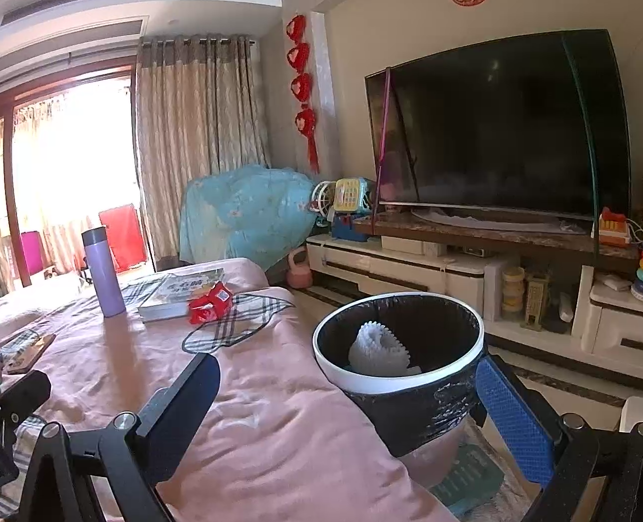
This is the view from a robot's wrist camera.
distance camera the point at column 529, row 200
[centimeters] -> 91 centimeters
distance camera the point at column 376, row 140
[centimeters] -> 141 centimeters
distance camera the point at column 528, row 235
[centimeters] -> 85 centimeters
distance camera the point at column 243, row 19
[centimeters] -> 181 centimeters
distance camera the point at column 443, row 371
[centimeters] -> 25 centimeters
